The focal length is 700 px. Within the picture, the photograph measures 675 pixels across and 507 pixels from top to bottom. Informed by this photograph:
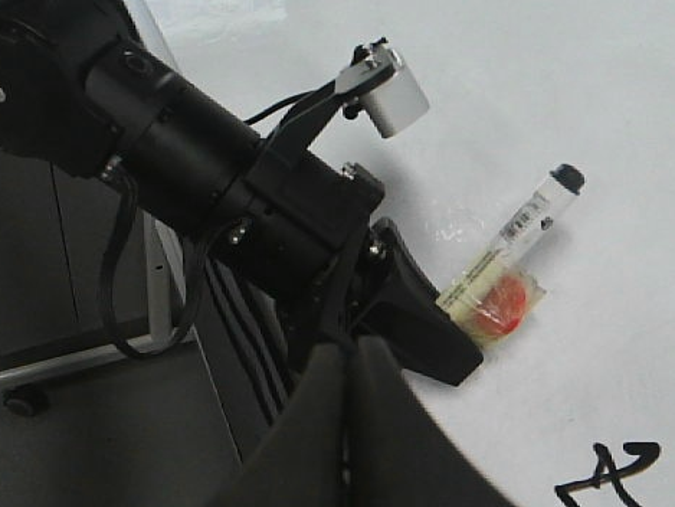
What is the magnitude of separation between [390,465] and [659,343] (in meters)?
0.254

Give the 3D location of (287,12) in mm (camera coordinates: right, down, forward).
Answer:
(-38, -182, 522)

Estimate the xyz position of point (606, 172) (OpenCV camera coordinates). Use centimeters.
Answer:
(12.8, -3.9, 33.2)

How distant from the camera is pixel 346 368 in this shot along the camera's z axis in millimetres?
102

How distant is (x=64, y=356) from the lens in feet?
4.367

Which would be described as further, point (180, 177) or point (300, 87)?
point (300, 87)

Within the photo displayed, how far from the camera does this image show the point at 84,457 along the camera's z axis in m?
1.279

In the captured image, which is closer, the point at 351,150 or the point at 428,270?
the point at 428,270

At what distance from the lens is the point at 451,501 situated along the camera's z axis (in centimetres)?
7.1

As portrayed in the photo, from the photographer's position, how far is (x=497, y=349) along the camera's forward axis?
337 millimetres

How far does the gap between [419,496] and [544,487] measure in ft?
0.848

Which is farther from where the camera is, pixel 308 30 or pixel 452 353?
pixel 308 30

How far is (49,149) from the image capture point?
0.900 ft

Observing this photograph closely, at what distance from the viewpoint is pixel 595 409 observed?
30.3cm

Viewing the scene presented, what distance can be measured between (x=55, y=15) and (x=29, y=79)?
0.083ft

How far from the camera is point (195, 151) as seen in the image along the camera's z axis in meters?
0.273

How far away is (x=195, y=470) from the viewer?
4.100ft

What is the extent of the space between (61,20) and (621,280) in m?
0.252

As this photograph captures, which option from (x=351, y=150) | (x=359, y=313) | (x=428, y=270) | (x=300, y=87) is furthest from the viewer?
(x=300, y=87)

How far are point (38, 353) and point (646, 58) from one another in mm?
1238

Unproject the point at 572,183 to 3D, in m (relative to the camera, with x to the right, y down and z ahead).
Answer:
(0.108, -0.032, 0.322)

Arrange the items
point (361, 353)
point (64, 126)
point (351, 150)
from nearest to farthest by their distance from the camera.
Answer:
point (361, 353)
point (64, 126)
point (351, 150)

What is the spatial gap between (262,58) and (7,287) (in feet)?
2.824
